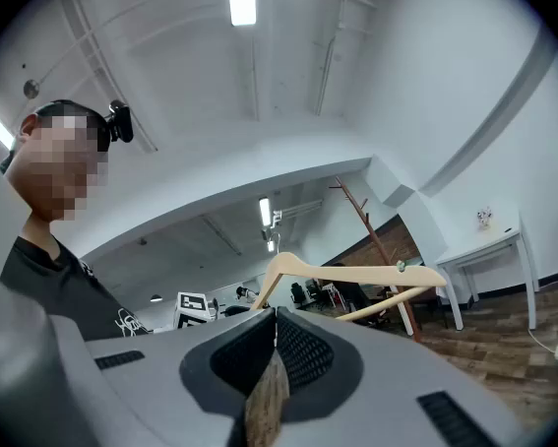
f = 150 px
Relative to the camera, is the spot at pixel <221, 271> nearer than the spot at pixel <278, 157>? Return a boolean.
false
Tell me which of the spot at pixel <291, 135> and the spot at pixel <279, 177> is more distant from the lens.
the spot at pixel <291, 135>
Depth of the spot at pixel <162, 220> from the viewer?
~4.2 ft
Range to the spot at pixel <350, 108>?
~5.7 ft
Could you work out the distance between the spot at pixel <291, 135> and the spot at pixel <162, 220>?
~5.6 ft
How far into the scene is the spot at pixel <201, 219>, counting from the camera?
~9.9 ft
